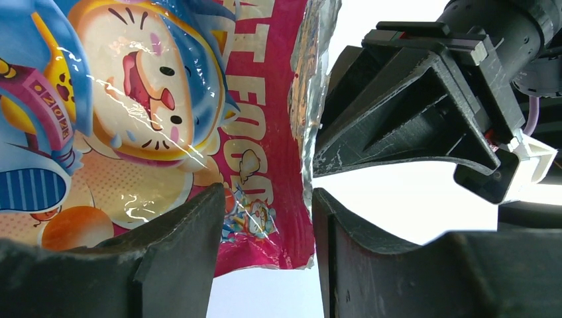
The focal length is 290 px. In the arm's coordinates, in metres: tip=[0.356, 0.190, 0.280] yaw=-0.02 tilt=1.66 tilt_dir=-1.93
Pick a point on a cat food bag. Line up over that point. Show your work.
Cat food bag: at (160, 92)
Going straight down, the gripper lands at: (133, 184)
Error right in the image ~ 0.014 m
Error up in the image ~ -0.043 m, after correcting for the viewing angle (in raw pixels, the point is above the landing spot)
Image right, in the arm's axes = (cos(yaw), sin(yaw)) = (cos(-0.02), sin(-0.02)) = (1.000, -0.020)
Image up, in the arm's axes = (-sin(yaw), cos(yaw)) = (0.020, 1.000)
Move = error right * image right + error up * image up = 0.014 * (1.000, -0.020) + (-0.043) * (0.020, 1.000) = (0.013, -0.043) m
Target = tip + move = (0.356, 0.190) + (0.013, -0.043) = (0.369, 0.147) m
Distance to move = sqrt(0.013**2 + (-0.043)**2) = 0.045 m
Already lined up (within 0.02 m)? 0.045 >= 0.02, so no
